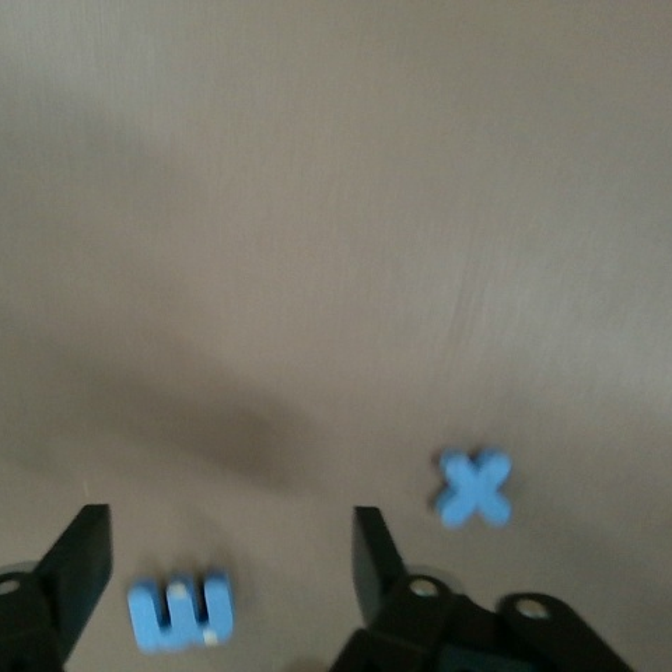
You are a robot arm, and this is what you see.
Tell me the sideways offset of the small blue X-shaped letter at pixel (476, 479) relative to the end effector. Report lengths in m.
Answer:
Right by 0.083 m.
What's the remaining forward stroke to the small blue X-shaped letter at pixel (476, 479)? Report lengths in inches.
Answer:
0.9 in.
